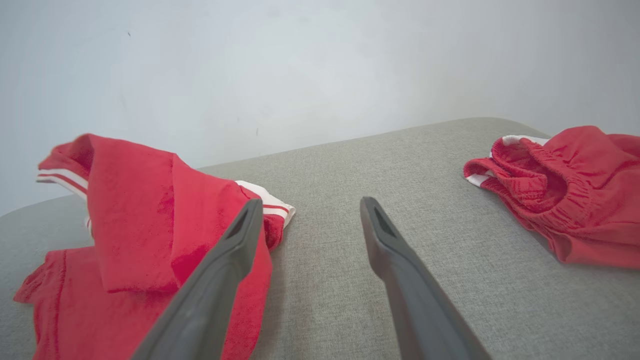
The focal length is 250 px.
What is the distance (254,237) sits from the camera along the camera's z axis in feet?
0.314

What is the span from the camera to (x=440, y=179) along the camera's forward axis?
274 mm

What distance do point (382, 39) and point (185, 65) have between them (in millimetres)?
408

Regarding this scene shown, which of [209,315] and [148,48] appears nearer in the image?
[209,315]

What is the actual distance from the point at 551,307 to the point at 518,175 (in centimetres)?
11.8

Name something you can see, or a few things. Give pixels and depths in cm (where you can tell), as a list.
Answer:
- wrists [565, 184]: 18.7 cm
- jersey [134, 220]

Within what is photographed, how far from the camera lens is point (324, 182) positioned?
0.305 m

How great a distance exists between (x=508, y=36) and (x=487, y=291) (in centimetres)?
57.9

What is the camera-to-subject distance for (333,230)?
233 millimetres

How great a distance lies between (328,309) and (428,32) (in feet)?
1.826

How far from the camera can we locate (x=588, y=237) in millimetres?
166

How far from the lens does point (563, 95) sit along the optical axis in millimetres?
550

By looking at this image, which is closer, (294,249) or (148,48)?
(294,249)

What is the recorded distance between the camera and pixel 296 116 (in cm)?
56.5

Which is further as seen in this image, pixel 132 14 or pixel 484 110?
pixel 484 110

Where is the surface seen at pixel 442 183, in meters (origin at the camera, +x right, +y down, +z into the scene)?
(0.132, -0.016, 0.268)

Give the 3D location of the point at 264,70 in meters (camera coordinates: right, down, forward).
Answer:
(-0.119, -0.269, 0.515)

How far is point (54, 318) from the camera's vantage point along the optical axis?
17.7cm
